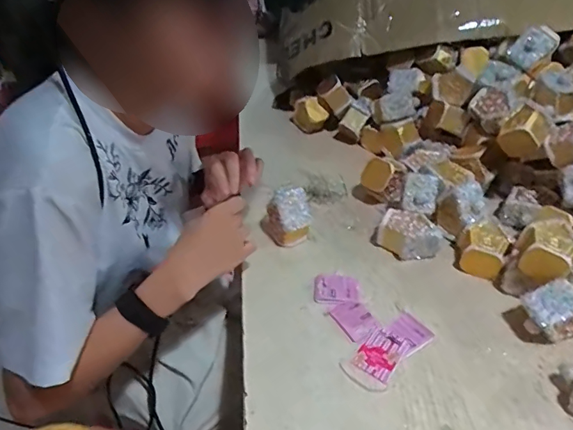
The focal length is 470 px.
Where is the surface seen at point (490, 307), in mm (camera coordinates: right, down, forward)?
(262, 119, 602)

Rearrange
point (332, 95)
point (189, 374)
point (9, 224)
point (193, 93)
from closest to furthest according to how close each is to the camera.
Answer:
1. point (9, 224)
2. point (193, 93)
3. point (189, 374)
4. point (332, 95)

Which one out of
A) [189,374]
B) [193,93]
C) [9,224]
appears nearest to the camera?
[9,224]

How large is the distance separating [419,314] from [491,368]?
0.100 metres

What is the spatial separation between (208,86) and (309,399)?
14.18 inches

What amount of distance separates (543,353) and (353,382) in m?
0.227

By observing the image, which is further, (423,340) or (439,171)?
(439,171)

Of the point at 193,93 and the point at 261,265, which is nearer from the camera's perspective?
the point at 193,93

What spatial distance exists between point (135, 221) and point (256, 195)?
0.245 m

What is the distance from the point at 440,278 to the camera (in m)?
0.643

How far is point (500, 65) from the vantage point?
0.733 metres

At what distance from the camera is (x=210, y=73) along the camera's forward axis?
0.491m

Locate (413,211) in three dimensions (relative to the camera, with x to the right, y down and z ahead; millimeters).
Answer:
(184, -5, 679)

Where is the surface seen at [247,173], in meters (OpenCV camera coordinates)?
(-0.054, -0.057, 0.651)

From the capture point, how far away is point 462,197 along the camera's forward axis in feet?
2.136

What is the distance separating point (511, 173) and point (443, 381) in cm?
39.4

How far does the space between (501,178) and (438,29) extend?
29.0cm

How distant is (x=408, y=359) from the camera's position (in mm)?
535

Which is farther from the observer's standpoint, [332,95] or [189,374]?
[332,95]

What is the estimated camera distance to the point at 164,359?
0.680 meters

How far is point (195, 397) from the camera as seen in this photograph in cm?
69.3

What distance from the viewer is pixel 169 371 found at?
26.75 inches

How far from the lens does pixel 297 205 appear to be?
0.651m
